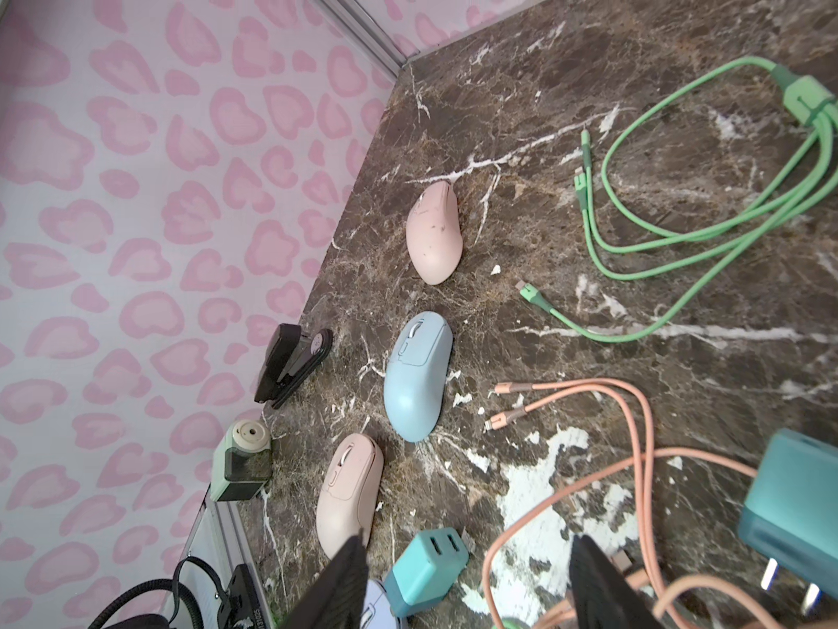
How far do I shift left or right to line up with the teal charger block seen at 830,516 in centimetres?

Looks like 13.7 cm right.

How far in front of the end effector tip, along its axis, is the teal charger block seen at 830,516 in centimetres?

It's 2.5 cm.

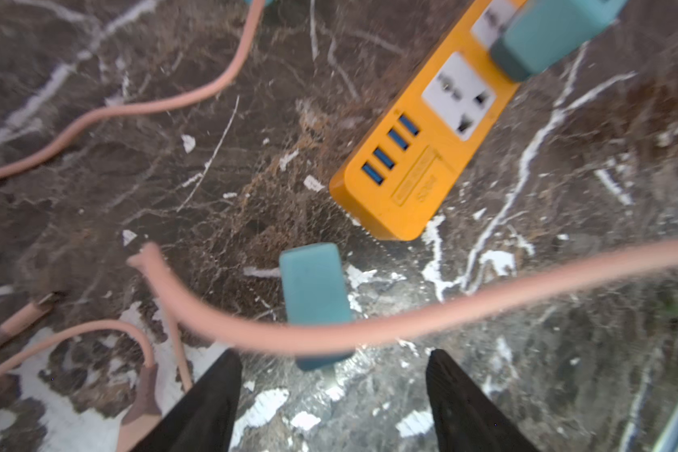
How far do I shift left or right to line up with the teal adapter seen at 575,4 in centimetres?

Looks like 9.9 cm right.

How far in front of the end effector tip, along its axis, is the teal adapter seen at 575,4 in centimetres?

It's 7.2 cm.

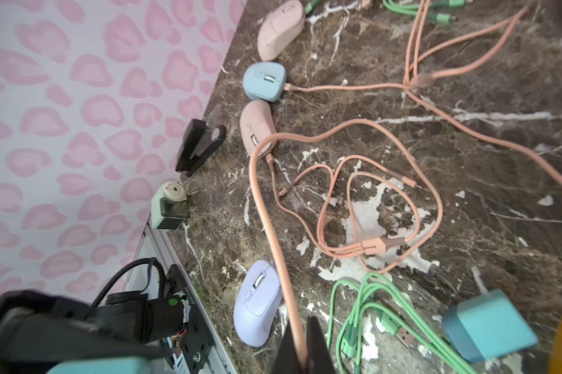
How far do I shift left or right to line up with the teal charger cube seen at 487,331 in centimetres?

Looks like 12.1 cm right.

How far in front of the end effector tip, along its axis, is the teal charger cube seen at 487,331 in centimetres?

It's 2.5 cm.

